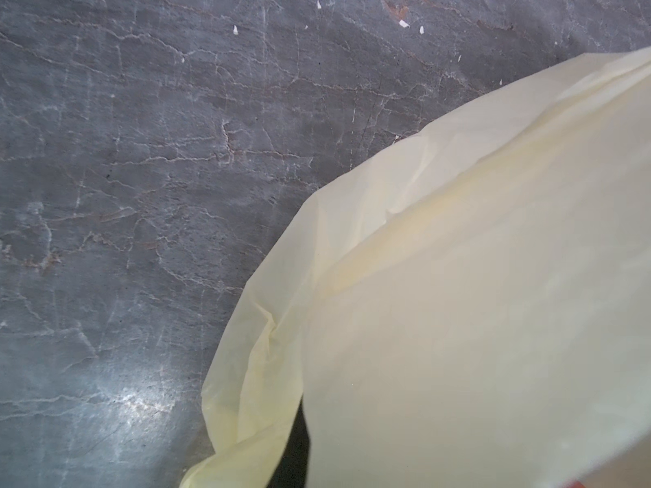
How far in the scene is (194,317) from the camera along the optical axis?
136 mm

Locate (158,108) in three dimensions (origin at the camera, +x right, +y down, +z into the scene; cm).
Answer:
(-8.2, -6.3, 13.3)

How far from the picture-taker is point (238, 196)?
0.469 feet

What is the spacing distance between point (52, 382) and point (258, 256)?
98 millimetres

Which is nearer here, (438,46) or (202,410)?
(202,410)

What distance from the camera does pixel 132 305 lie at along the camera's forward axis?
12.8cm

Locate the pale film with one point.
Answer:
(486, 296)

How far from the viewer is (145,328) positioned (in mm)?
129

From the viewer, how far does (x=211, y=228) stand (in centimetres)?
13.9

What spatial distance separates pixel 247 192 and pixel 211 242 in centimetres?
3.0

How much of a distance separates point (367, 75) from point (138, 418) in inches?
8.25

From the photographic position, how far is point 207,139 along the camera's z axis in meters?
0.139

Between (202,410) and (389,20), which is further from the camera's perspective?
(389,20)

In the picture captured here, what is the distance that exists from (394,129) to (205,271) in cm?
13.6

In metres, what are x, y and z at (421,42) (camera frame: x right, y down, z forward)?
(0.065, -0.128, 0.180)

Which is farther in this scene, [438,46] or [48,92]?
[438,46]

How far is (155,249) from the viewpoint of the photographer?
0.131 metres

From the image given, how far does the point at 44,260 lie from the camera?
119mm
